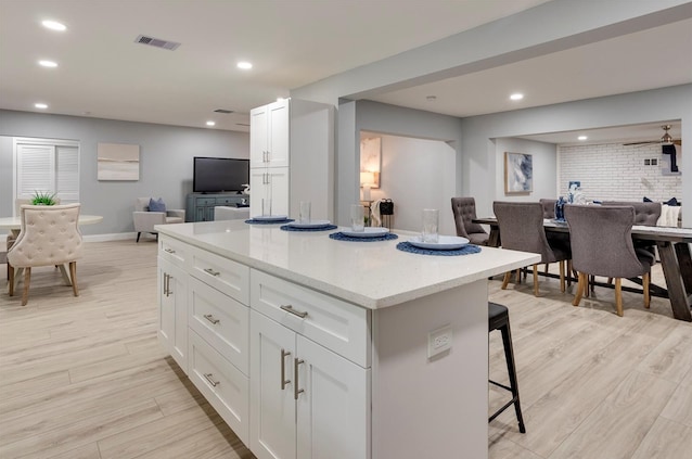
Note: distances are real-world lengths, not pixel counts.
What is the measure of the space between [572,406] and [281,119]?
3.73 meters

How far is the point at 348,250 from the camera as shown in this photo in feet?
5.53

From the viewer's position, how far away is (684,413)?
200 centimetres

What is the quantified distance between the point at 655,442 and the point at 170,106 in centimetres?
708

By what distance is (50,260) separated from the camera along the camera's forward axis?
12.8 feet

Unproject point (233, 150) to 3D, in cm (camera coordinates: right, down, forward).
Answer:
(-266, -188, 967)

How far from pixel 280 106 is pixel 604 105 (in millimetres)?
4321

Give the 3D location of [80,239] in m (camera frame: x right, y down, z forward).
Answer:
(-2.69, 0.10, 4.13)

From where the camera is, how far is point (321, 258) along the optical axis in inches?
58.1

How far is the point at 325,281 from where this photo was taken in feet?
3.70

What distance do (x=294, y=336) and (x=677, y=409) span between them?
2.05 metres

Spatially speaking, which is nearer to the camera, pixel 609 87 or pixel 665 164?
pixel 609 87

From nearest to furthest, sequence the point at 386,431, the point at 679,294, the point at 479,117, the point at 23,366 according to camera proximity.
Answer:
the point at 386,431
the point at 23,366
the point at 679,294
the point at 479,117

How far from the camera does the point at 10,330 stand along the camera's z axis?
10.3 ft

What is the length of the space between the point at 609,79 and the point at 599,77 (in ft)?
0.64

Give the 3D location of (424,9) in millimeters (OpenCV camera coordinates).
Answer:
(567, -1587, 2940)

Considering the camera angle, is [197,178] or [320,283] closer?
[320,283]

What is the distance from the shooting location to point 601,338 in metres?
3.01

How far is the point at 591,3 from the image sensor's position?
2612 mm

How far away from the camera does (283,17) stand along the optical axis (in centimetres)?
310

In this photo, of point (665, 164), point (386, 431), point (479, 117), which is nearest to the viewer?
point (386, 431)

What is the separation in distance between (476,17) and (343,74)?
1792mm

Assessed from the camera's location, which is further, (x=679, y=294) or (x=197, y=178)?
(x=197, y=178)
